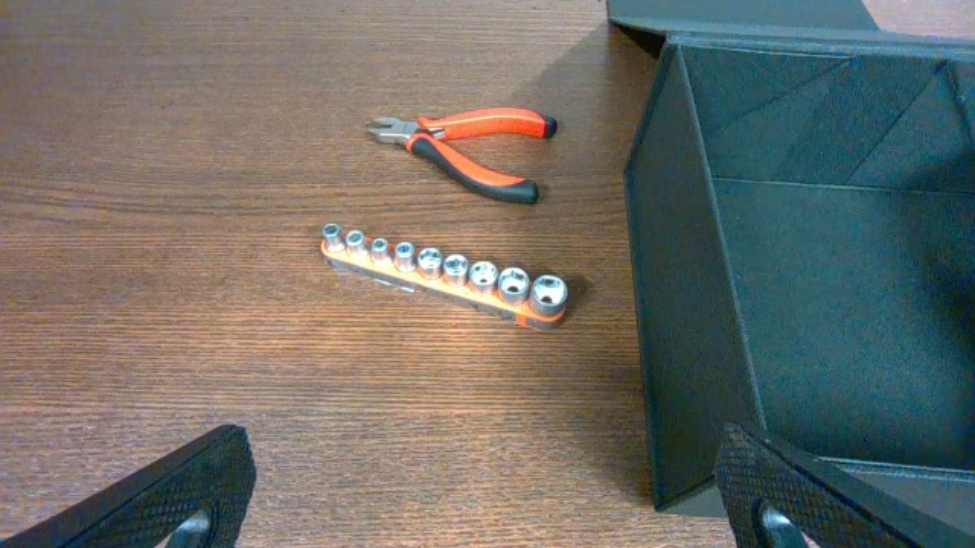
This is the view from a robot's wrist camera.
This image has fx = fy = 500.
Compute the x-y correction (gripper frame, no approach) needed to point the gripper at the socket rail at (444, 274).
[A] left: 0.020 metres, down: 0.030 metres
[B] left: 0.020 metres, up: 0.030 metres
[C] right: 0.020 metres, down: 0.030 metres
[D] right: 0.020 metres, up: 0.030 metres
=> [A]
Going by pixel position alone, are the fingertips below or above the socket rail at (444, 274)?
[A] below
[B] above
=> [A]
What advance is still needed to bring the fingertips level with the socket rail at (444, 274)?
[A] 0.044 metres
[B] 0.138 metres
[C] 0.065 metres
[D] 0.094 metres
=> [B]
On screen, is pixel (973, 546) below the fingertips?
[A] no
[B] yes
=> [B]
